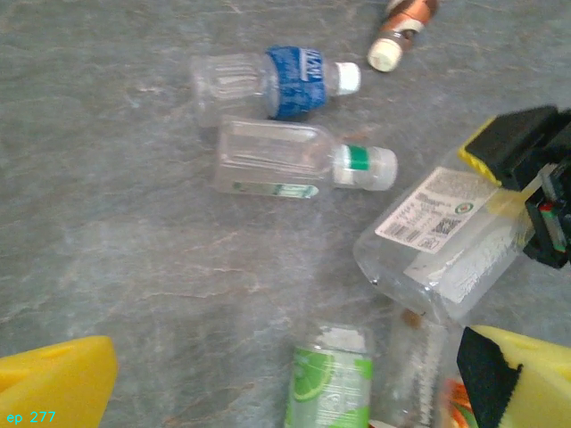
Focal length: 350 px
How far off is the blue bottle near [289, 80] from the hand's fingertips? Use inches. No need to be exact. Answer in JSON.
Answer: {"value_in": 10}
